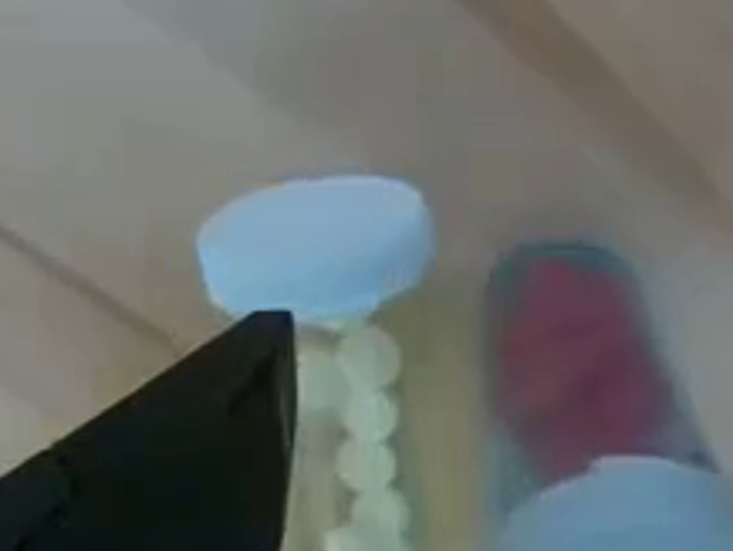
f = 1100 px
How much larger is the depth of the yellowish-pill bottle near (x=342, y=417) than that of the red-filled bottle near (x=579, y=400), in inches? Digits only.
1.4

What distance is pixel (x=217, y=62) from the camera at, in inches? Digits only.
5.1

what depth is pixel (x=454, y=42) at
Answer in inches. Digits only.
5.0

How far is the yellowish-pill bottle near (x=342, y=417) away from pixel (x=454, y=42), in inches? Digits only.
2.0

